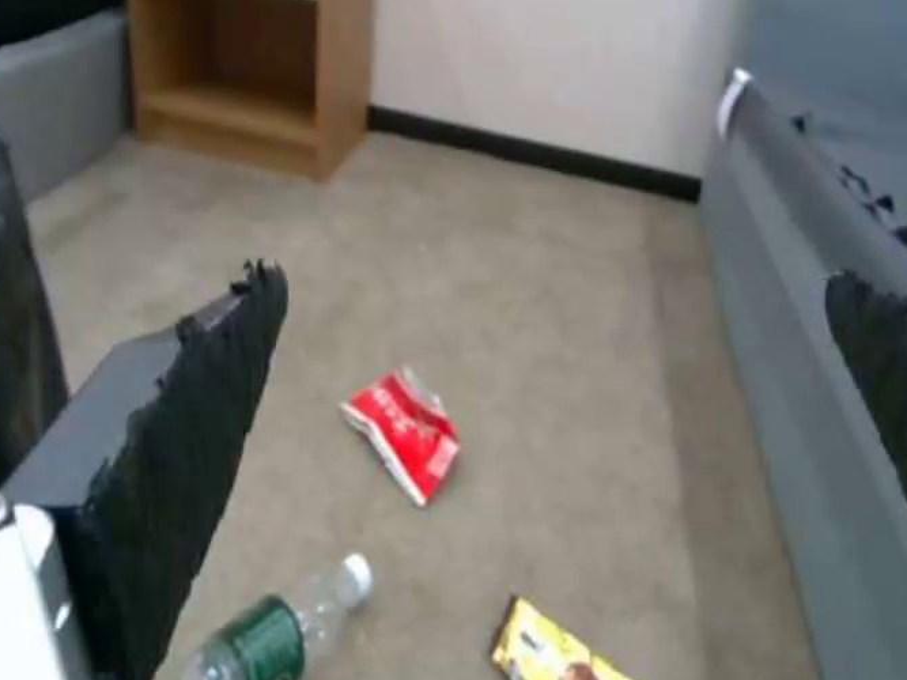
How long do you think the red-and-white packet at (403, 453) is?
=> 151 mm
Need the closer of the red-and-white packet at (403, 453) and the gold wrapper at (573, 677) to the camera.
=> The gold wrapper
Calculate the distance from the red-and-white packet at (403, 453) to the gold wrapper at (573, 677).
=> 283 mm
